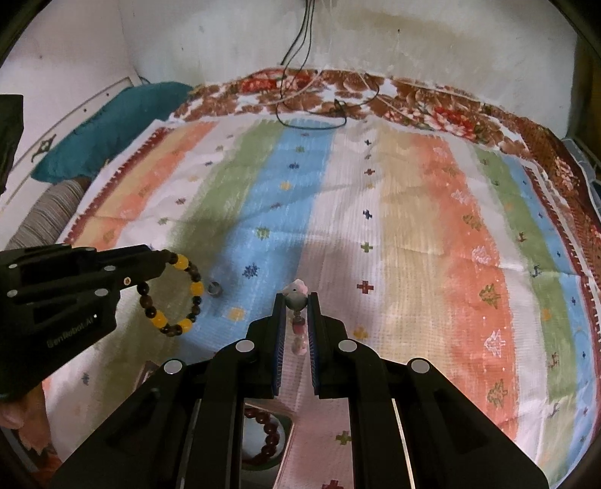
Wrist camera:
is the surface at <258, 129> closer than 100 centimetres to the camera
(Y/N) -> Y
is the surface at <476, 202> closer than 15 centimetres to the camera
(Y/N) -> N
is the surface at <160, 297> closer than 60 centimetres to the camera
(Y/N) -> Y
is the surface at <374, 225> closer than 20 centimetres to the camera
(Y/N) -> N
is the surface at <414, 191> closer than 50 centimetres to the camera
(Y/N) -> Y
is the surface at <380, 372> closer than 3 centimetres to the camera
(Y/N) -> N
